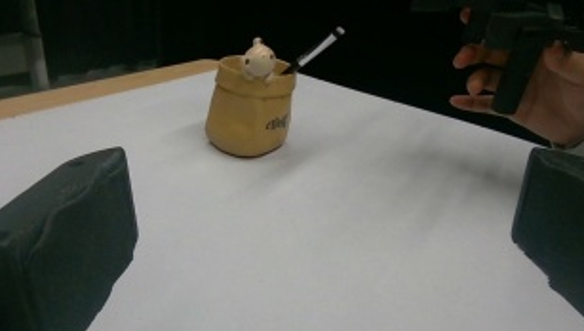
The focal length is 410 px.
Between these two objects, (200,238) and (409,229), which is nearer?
(200,238)

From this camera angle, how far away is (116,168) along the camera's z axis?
74mm

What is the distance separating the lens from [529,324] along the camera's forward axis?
0.814ft

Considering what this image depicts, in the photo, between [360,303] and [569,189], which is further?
[360,303]

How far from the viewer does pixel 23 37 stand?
164.7 cm

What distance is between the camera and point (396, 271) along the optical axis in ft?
0.908

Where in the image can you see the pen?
(314, 48)

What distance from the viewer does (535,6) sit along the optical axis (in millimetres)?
315

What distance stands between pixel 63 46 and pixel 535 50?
2.359 m

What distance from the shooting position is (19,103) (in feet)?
1.546

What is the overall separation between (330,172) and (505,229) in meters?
0.159

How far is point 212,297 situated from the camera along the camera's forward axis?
234 mm

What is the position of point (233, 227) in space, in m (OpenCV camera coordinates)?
(-0.042, 0.045, 0.297)

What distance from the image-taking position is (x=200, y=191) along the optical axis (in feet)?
1.087

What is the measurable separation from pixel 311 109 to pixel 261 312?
0.356m

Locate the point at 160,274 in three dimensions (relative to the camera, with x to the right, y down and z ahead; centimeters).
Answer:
(-7.9, 6.6, 24.5)

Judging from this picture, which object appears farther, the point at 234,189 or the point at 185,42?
the point at 185,42

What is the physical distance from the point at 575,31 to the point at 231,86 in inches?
10.42
